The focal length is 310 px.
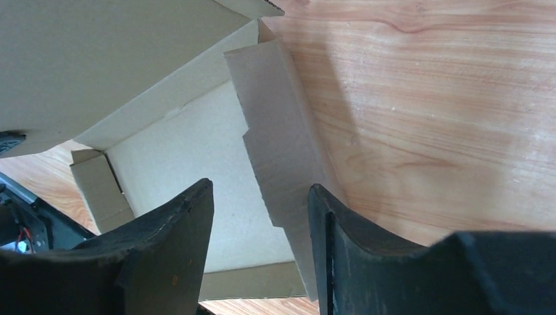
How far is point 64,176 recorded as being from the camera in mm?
381

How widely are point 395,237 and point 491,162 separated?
3.75 inches

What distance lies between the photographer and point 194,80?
0.206 meters

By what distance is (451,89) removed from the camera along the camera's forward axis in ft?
0.480

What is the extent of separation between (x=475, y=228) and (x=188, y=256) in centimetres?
13.8

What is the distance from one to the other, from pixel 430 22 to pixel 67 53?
164 millimetres

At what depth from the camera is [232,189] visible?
227 mm

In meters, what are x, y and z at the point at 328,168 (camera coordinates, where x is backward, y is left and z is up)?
(-0.167, -0.027, -0.006)

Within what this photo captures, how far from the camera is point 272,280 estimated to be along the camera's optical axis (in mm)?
215

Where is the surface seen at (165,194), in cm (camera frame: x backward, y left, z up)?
(-25.6, 9.3, -3.0)

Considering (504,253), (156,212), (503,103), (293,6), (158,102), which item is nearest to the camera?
(504,253)

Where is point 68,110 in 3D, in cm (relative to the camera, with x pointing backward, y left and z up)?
(-19.0, 13.1, 2.9)

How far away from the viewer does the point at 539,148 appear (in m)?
0.135

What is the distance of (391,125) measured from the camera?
16.5 centimetres

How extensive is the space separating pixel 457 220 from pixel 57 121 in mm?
247

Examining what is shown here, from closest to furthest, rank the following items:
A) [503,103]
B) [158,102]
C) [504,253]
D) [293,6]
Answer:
[504,253]
[503,103]
[293,6]
[158,102]

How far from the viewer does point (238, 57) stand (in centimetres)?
14.2

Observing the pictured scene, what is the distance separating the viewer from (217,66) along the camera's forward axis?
19.6cm

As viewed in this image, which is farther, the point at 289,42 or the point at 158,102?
the point at 158,102

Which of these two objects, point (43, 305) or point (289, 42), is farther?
point (289, 42)

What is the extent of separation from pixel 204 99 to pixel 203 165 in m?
0.049

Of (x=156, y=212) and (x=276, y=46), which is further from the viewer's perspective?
(x=276, y=46)

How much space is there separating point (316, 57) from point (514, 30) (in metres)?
0.091
